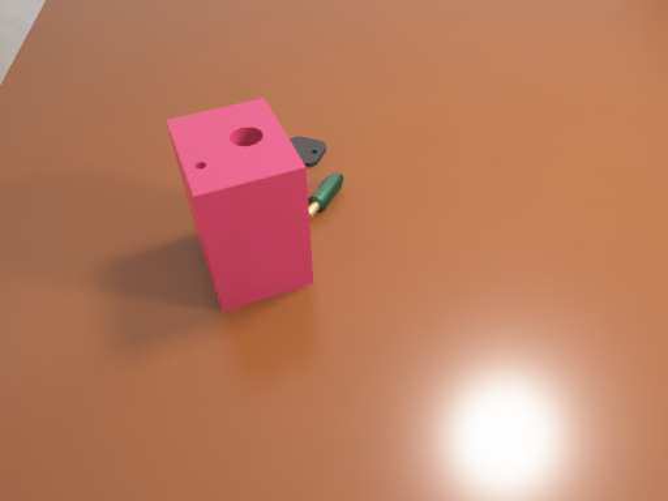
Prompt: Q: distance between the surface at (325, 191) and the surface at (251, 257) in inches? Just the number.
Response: 3

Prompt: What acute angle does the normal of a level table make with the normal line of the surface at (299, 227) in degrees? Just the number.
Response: 90

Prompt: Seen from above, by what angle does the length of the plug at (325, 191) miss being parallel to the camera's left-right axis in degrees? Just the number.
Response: 63

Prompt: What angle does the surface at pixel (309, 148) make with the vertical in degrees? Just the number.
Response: 89

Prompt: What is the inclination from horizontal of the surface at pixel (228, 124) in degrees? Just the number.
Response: 1

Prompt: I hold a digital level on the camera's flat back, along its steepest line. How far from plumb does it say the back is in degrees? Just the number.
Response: 46

